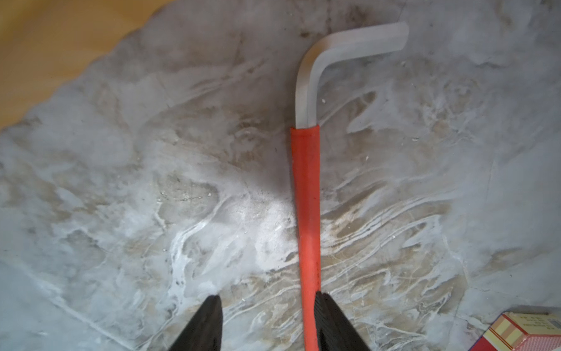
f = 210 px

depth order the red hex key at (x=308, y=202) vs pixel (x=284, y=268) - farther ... pixel (x=284, y=268)
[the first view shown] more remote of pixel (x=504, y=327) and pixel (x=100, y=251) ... pixel (x=504, y=327)
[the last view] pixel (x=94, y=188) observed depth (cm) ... 10.3
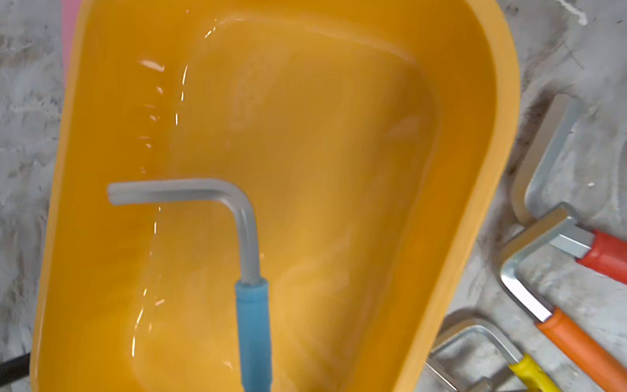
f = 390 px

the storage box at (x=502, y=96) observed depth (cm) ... 11.7
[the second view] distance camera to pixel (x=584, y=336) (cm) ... 17.2
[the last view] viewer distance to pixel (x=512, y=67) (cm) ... 11.7
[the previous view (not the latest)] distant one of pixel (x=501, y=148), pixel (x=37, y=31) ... pixel (x=501, y=148)
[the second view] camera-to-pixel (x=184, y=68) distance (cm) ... 20.2
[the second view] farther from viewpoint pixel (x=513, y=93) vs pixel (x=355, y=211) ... pixel (x=355, y=211)
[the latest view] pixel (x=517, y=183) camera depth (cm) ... 17.3
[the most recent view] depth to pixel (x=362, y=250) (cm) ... 19.3
